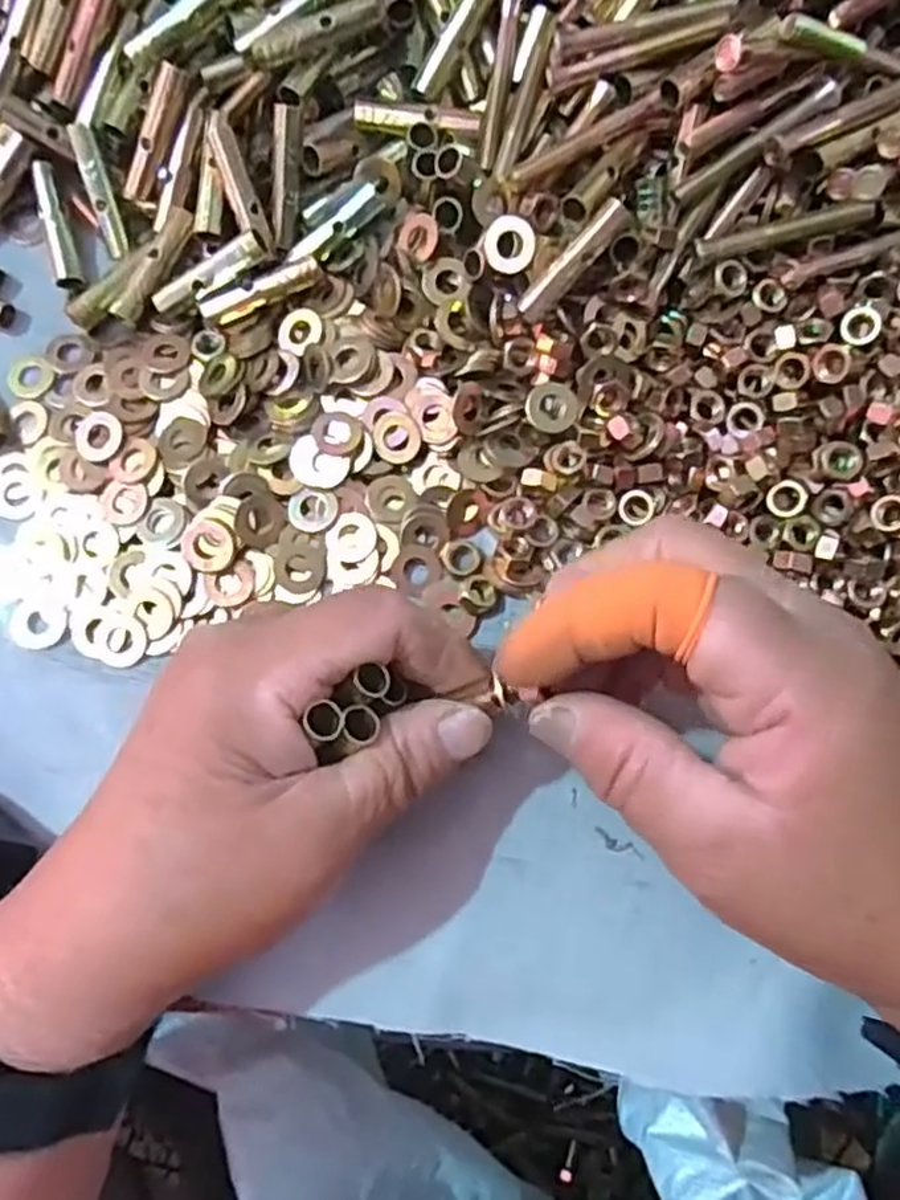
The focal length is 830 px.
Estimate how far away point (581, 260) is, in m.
0.26
